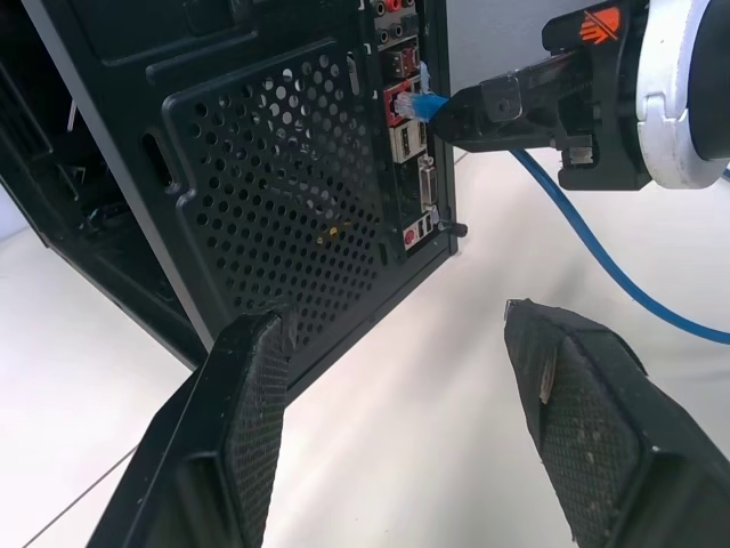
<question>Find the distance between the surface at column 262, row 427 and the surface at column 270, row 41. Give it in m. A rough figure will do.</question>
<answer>roughly 0.16m</answer>
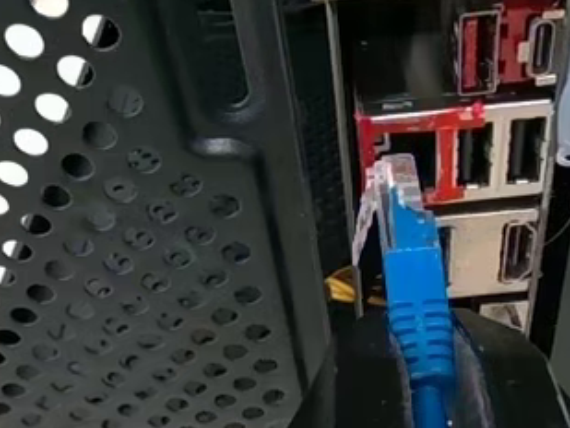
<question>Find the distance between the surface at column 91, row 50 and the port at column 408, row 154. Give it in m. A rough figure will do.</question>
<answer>roughly 0.05m</answer>
